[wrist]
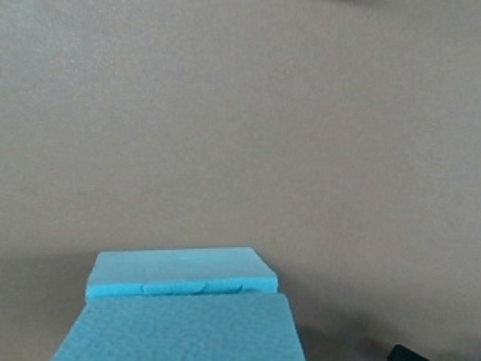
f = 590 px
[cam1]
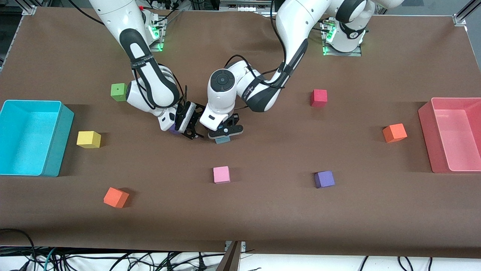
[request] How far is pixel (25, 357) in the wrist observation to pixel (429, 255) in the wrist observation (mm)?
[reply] 172 mm
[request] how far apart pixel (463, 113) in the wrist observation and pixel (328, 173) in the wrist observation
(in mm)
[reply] 63 mm
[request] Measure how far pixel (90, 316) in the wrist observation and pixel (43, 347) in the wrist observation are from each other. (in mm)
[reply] 96 mm
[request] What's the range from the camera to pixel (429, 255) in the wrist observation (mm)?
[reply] 251 mm
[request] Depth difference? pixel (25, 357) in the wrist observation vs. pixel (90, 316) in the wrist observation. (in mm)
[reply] 80 mm
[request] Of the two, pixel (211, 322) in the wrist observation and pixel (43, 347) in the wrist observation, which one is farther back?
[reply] pixel (43, 347) in the wrist observation
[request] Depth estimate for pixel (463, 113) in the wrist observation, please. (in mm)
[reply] 249 mm
